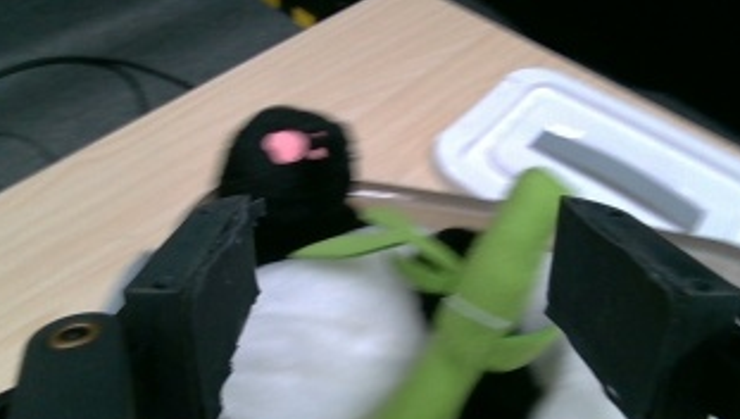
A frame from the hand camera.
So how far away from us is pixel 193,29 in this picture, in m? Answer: Around 1.554 m.
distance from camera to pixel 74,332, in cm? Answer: Around 6.6 cm.
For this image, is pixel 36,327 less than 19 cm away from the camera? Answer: no
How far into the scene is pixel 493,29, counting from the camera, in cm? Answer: Estimated at 50.9 cm.
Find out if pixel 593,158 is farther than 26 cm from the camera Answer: yes
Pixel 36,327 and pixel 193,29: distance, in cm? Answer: About 144.2 cm.
